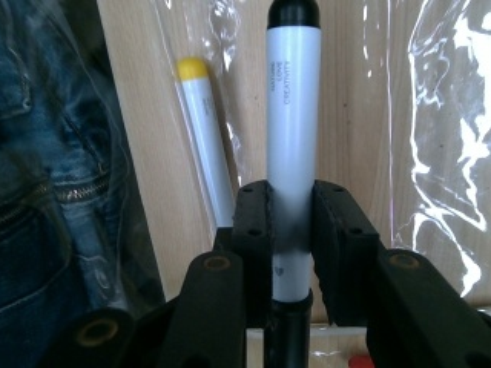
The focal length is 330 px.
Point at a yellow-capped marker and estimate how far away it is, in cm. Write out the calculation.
Pixel: (201, 138)
Opposite edges: (195, 145), (222, 139)
Size in pixels = √((222 - 195)² + (145 - 139)²) = 28 px
True size ≈ 1.4 cm
Depth = focal length · true size / size in pixels = 330 · 1.4 / 28 = 16.5 cm
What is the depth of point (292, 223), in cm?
10.2
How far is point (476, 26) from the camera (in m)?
0.141
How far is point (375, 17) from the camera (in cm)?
14.4
